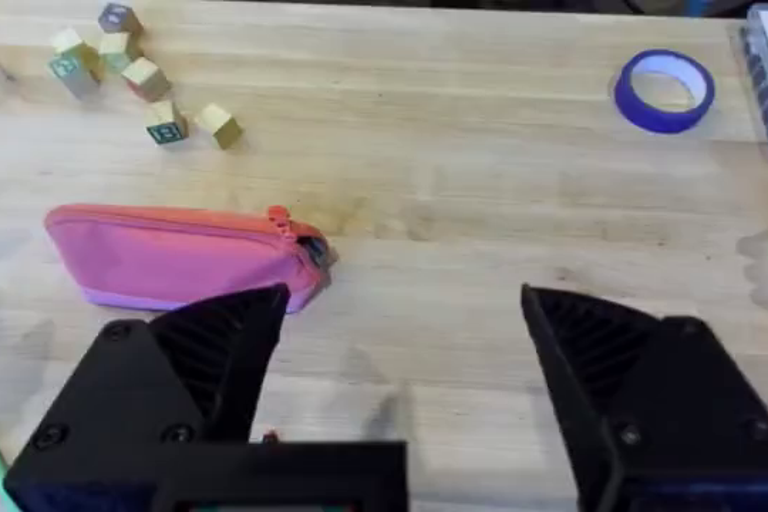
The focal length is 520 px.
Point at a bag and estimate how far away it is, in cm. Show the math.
Pixel: (155, 258)
Edges: (62, 257), (330, 259)
Size in pixels = √((330 - 62)² + (259 - 257)²) = 268 px
Real size ≈ 22.4 cm
Distance = focal length · real size / size in pixels = 520 · 22.4 / 268 = 43.5 cm
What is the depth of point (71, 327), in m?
0.474
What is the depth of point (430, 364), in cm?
45.6
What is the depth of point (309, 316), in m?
0.475
